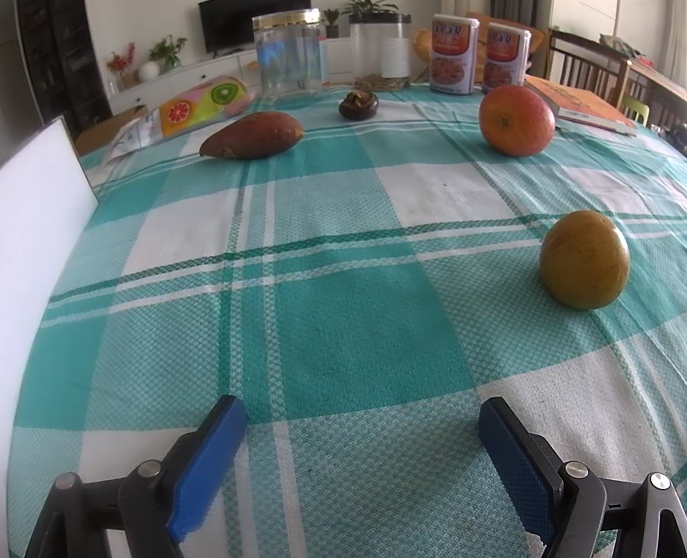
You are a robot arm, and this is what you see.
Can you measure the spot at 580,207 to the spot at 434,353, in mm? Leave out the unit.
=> 179
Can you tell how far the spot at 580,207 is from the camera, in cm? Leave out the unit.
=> 19.8
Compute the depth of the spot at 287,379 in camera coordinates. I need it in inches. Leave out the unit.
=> 4.9
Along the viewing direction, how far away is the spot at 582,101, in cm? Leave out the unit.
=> 37.8
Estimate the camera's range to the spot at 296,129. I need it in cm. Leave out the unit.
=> 25.0
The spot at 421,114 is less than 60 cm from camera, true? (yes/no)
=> Yes
